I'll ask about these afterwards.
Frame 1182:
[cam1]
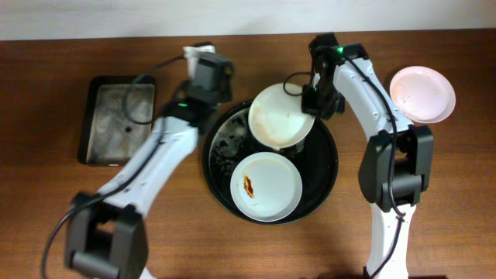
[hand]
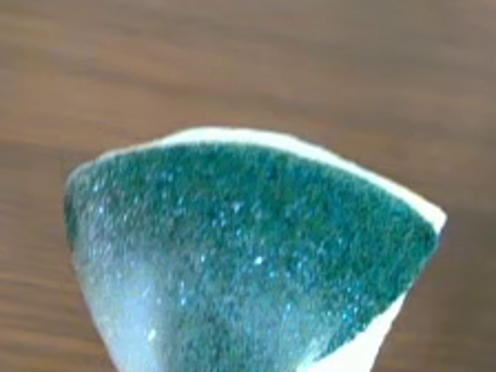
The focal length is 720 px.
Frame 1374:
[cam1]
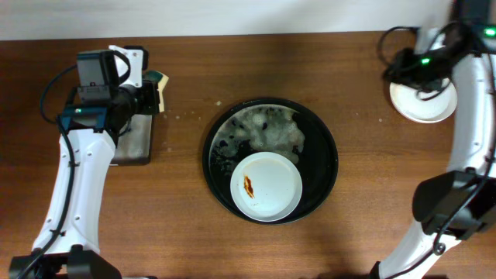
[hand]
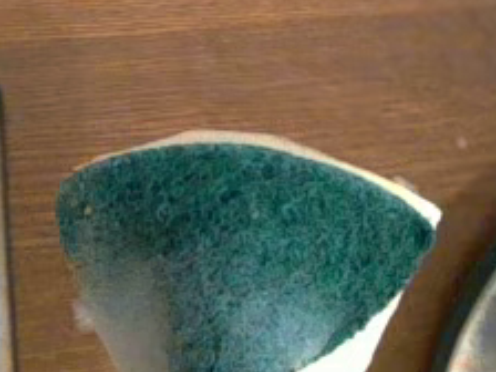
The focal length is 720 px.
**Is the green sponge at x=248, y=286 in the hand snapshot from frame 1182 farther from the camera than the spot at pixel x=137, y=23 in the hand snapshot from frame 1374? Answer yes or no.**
No.

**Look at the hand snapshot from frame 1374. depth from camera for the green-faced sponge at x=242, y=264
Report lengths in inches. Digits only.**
3.4

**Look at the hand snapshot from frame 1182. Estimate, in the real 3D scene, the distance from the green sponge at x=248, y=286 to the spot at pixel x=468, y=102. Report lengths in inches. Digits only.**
11.6

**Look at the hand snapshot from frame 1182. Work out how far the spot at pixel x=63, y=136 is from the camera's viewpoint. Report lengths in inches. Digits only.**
12.5

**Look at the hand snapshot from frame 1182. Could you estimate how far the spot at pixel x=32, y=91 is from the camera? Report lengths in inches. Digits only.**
12.8

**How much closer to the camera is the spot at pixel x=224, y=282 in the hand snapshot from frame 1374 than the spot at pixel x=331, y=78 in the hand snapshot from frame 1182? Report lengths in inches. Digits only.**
10.4

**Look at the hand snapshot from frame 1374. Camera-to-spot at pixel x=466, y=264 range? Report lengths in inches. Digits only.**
13.6

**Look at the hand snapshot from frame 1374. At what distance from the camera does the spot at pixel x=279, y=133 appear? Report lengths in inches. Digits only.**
13.8

